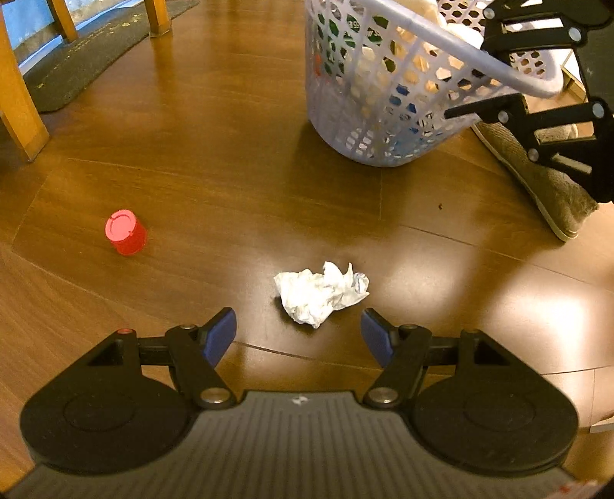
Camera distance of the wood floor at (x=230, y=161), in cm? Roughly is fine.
Approximately 29 centimeters
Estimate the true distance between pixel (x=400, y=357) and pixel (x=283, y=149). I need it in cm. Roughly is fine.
Approximately 27 centimeters
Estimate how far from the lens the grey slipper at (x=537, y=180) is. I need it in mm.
Approximately 306 millimeters
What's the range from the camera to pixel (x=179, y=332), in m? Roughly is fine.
Approximately 0.10 meters
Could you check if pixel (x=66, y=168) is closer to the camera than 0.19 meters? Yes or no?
No
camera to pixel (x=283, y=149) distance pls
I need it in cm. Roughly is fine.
Approximately 30 centimeters
